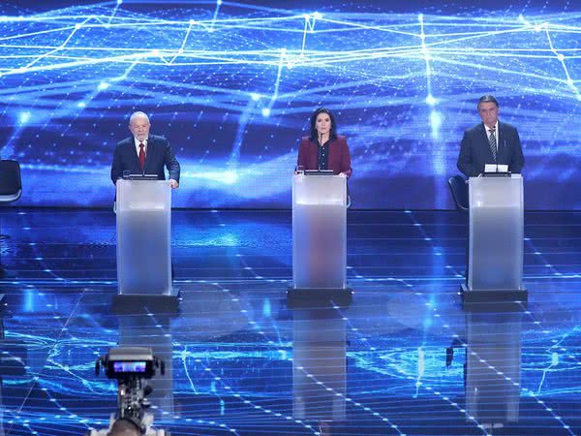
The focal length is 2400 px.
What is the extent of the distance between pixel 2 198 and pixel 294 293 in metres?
3.19

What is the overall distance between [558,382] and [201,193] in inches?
509

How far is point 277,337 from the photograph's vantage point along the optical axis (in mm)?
13017

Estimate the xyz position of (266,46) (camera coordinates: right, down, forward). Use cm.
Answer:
(-23, -167, 2335)

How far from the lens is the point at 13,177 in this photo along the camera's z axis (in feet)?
56.9

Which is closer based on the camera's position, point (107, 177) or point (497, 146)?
point (497, 146)

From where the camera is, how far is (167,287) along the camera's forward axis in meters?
14.4

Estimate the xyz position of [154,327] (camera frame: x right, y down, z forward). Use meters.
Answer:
(-0.76, 0.61, 13.42)

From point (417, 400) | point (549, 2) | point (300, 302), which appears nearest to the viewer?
point (417, 400)

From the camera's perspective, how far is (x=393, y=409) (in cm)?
1042

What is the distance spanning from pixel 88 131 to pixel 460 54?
371 cm

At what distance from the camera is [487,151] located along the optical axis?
15463mm

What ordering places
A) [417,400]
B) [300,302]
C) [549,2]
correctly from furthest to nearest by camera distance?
[549,2] → [300,302] → [417,400]

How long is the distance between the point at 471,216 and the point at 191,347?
2.66 metres

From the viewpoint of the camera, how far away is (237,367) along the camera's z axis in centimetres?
1176

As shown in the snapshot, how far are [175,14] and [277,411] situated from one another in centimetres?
1319

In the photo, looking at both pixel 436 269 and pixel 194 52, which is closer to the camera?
pixel 436 269

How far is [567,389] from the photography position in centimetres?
1090

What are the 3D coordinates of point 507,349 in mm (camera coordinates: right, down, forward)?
(1124, 678, 12410)

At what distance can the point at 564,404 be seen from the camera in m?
10.5

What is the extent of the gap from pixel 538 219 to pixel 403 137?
1.87 m

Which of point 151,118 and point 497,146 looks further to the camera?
point 151,118

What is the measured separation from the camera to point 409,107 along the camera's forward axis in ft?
76.7
